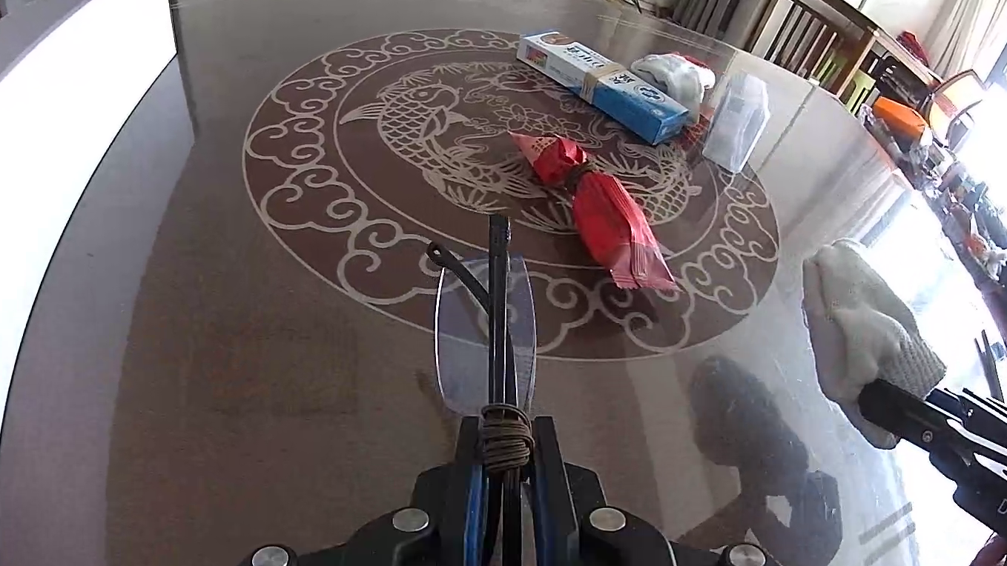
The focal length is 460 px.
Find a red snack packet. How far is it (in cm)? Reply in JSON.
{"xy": [613, 227], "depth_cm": 19.9}
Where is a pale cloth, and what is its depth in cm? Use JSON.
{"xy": [864, 334], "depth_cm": 14.6}
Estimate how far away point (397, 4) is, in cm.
37.6
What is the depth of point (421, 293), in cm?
19.1
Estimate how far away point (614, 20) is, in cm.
47.0
